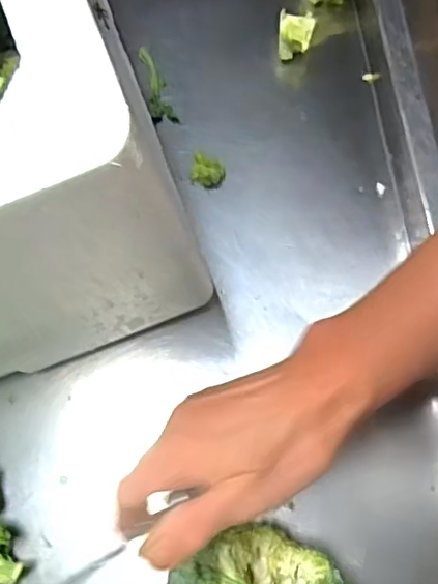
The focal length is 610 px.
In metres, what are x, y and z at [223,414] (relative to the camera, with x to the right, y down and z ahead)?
(0.002, 0.059, 0.289)

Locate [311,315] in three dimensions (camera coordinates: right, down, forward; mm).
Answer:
(72, 19, 481)

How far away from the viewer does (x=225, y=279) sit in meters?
0.479

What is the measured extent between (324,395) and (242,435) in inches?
1.68

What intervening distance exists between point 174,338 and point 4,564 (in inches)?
8.02

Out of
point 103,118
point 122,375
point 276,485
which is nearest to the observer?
point 103,118

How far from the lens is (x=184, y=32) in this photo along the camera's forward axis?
56.8 centimetres

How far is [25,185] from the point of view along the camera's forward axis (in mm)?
215

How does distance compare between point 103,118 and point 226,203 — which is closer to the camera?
point 103,118

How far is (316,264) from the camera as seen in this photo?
1.610 ft

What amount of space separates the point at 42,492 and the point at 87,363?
0.334ft

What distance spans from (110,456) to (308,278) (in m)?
0.208

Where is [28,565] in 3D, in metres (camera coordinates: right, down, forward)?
(-0.139, 0.200, 0.425)

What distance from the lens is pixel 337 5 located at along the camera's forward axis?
56.1 cm

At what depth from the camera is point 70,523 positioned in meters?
0.434

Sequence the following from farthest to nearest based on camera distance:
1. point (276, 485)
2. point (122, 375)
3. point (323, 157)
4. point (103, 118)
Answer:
point (323, 157), point (122, 375), point (276, 485), point (103, 118)

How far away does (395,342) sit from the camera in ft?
0.930

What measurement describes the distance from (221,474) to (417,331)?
11.2cm

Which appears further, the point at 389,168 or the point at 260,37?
the point at 260,37

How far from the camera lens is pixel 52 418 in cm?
45.8

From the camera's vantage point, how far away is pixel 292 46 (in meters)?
0.524

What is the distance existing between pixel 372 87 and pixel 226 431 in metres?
0.367
